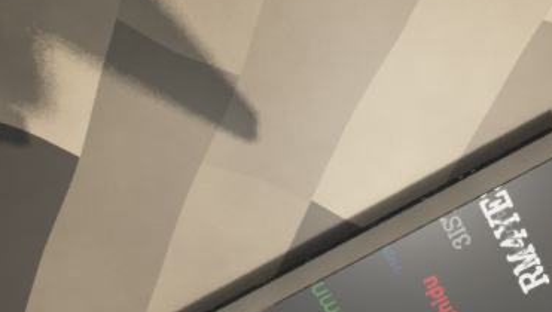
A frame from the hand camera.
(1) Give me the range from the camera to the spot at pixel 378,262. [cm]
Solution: It's 16.0 cm away.
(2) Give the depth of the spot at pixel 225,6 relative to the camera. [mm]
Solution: Approximately 146 mm.
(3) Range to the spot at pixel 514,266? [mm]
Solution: Close to 164 mm.
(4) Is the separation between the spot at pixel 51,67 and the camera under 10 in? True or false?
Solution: True.
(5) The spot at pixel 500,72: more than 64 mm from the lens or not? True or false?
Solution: True.
